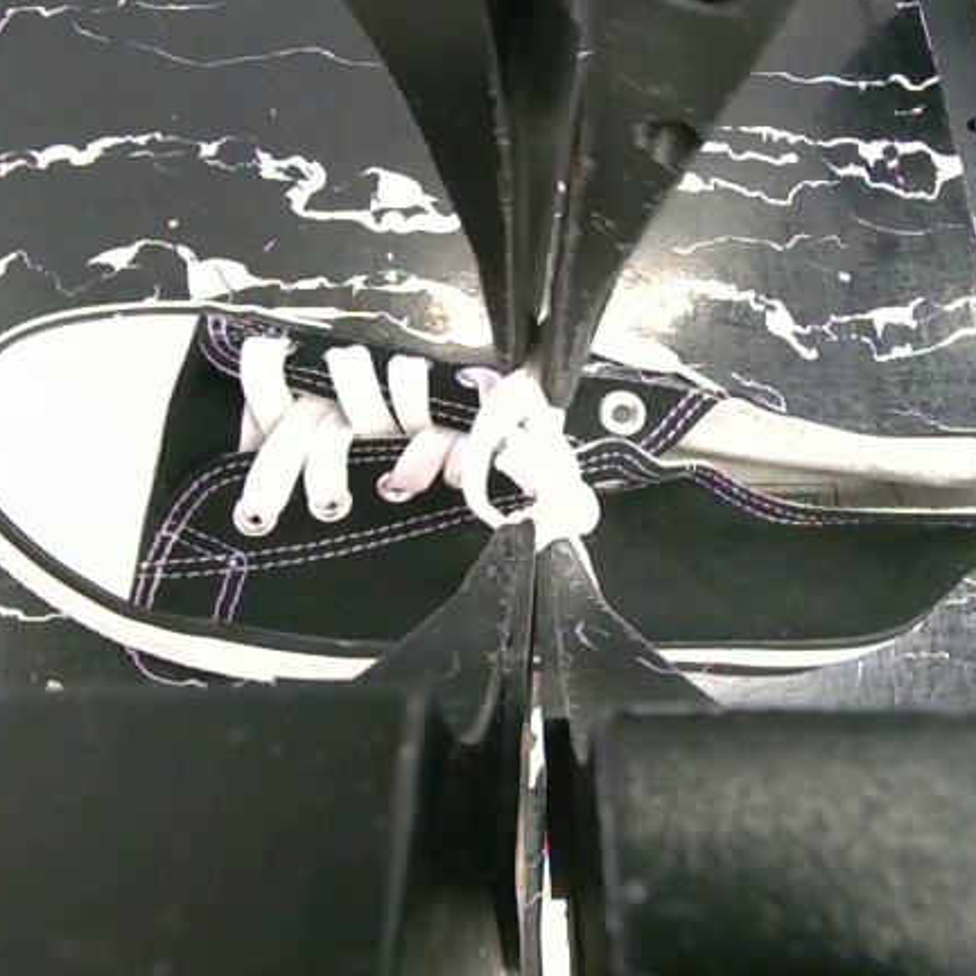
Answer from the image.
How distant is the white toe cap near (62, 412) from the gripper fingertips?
0.124 meters
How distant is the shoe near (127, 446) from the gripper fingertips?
0.108 meters
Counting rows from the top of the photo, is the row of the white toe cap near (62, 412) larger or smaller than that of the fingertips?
smaller
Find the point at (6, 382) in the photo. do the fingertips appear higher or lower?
lower
